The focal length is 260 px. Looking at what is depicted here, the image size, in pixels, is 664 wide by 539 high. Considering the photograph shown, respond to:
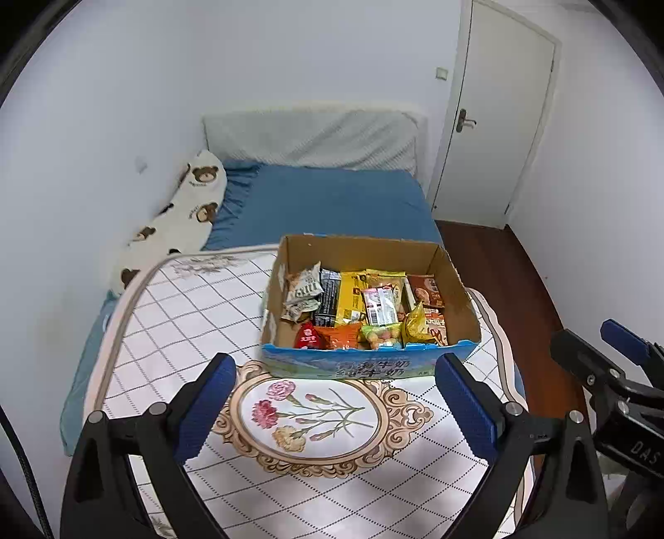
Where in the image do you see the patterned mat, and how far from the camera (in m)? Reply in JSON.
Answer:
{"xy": [174, 315], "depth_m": 0.398}

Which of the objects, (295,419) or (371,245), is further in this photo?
(371,245)

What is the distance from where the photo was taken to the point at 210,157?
1.30m

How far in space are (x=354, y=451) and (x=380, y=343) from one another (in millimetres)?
182

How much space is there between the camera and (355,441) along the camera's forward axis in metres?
0.32

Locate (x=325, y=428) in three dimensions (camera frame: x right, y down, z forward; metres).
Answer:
(-0.013, 0.225, 0.333)

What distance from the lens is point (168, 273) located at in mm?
461

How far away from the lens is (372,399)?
36.8cm

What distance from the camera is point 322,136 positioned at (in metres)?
1.43

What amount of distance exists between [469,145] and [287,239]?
5.420 feet

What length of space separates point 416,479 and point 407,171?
67.01 inches

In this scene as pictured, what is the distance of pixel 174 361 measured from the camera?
1.139ft

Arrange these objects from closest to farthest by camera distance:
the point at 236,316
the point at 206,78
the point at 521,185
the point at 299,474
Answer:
the point at 299,474 < the point at 236,316 < the point at 206,78 < the point at 521,185

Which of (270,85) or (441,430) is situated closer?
(441,430)

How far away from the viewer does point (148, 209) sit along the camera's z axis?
0.98 meters

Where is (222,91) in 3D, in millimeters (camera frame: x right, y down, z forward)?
(-719, -1204, 1188)

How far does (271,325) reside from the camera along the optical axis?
0.37 metres

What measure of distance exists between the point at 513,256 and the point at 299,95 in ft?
6.51
